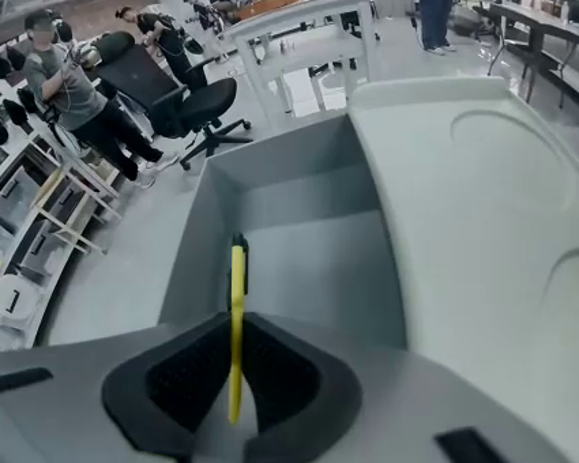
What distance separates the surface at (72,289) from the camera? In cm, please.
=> The camera is 105.0 centimeters from the surface at (72,289).
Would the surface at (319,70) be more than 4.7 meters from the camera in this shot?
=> no
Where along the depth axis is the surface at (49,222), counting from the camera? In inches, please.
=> It's about 35.9 inches away.
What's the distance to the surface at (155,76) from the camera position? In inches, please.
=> Depth: 37.1 inches.
